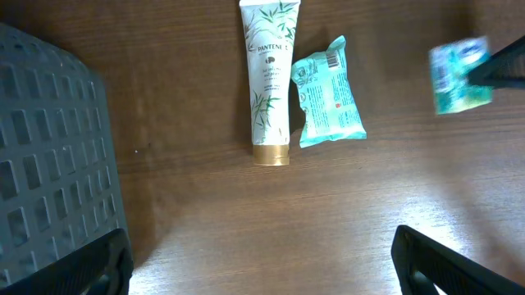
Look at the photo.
Camera's-eye view: which sideways move, right or left, would risk hitting the teal wipes pack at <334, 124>? Return JSON.

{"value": "right"}

When the gripper slides sideways to push the teal wipes pack, which side of the gripper trails, left or right, from the camera's view? Return JSON.

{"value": "left"}

Which half of the photo should I crop off to keep the part of the grey slatted basket at <61, 197>, left or right? Return JSON.

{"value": "right"}

If you guide a person facing the camera toward the grey slatted basket at <61, 197> by clock directions, with 12 straight ahead, is it closer to 9 o'clock or 3 o'clock? Return JSON.

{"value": "3 o'clock"}

